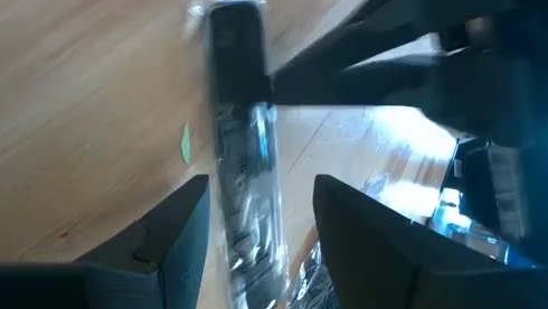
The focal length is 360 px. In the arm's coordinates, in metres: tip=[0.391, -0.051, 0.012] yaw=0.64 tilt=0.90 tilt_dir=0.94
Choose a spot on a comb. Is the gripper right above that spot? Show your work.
Comb: pixel (238, 147)
Spot straight below the gripper: (216, 179)
Offset right in the picture ≈ 0.010 m
Offset up in the picture ≈ 0.010 m
Picture right, in the arm's axes = (cos(yaw), sin(yaw)) = (cos(0.64), sin(0.64)) = (0.802, 0.597)
Picture up, in the arm's axes = (-sin(yaw), cos(yaw)) = (-0.597, 0.802)
Move = offset right × picture right + offset up × picture up = 0.010 × (0.802, 0.597) + 0.010 × (-0.597, 0.802) = (0.002, 0.014) m
Goal = tip + move = (0.391, -0.051) + (0.002, 0.014) = (0.393, -0.037) m
Distance to move = √(0.002² + 0.014²) = 0.014 m
Lined up (within 0.02 m)? 0.014 < 0.02, so yes
